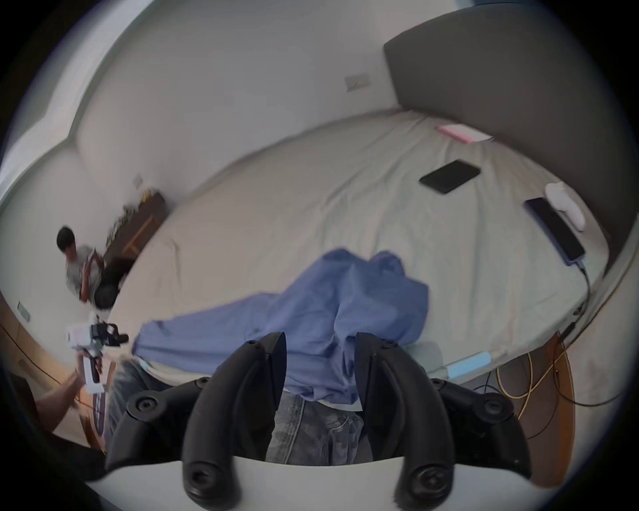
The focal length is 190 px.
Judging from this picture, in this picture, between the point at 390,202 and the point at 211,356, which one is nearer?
the point at 211,356

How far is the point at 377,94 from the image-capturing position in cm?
98.3

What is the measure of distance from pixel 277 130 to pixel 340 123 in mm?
467

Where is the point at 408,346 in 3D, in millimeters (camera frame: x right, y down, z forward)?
(100, 102, 182)

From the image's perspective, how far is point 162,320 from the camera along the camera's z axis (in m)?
0.382

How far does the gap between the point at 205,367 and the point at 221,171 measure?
5.162ft

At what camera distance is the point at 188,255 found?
574 mm

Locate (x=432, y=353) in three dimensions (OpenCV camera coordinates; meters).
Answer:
(0.125, 0.108, 0.167)

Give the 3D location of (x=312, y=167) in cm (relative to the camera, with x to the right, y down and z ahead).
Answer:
(-2.7, -31.7, 63.4)

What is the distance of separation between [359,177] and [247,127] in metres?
1.194

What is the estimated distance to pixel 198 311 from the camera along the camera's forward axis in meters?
0.341

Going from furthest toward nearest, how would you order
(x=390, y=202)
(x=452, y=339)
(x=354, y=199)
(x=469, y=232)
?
(x=354, y=199) > (x=390, y=202) > (x=469, y=232) > (x=452, y=339)

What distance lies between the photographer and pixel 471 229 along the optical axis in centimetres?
24.2

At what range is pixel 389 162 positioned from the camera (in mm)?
463

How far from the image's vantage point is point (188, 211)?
1090 mm

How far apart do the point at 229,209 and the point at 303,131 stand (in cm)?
91.8

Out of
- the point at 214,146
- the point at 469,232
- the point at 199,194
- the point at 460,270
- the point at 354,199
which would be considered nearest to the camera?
the point at 460,270

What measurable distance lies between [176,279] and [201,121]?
1320mm

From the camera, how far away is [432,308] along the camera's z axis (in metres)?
0.199

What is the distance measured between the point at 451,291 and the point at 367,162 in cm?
44.8

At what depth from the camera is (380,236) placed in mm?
305

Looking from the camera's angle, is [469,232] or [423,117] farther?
[423,117]
